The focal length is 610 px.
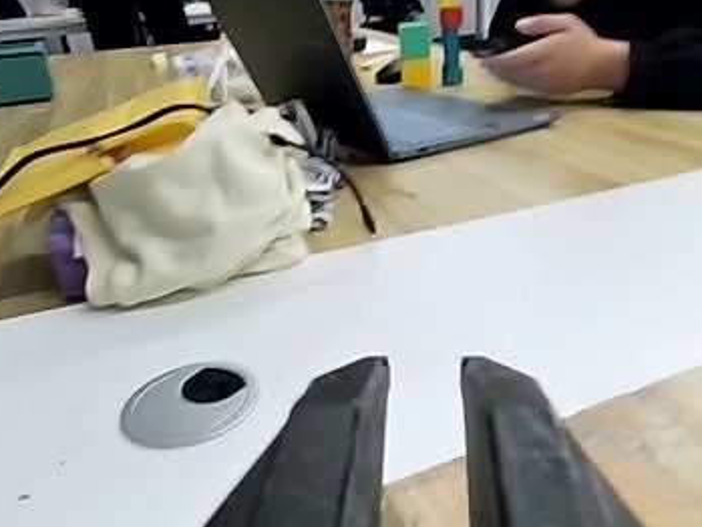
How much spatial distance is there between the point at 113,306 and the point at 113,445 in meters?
0.127

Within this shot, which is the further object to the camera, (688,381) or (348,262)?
(348,262)

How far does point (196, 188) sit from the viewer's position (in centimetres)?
36.4

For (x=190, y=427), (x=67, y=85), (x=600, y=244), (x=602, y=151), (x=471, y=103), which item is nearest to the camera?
(x=190, y=427)

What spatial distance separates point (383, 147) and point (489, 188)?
130 mm

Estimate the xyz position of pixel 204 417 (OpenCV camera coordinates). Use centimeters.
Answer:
(-6.3, 6.7, 26.7)

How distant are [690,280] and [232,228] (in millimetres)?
265

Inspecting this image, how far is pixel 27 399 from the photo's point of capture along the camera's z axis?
0.293 m

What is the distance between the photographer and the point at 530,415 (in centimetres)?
7.2

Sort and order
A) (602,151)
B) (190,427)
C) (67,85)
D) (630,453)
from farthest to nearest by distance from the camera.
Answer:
(67,85) → (602,151) → (190,427) → (630,453)

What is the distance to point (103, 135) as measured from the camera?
406 mm

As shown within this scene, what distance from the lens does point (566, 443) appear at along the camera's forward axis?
6.8 cm

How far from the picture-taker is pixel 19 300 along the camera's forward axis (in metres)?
0.395

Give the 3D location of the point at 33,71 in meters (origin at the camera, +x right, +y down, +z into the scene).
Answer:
(-0.483, -0.290, 1.017)

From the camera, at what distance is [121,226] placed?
372mm

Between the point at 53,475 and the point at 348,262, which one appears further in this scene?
the point at 348,262

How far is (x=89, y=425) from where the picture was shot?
271 millimetres

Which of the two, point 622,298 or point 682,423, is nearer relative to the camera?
point 682,423

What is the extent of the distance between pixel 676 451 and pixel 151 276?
288 mm

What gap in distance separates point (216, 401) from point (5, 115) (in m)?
0.796

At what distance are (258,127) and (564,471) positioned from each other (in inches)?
13.87

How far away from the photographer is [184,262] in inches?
14.45

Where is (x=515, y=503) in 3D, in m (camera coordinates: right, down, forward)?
(0.017, 0.025, 0.059)
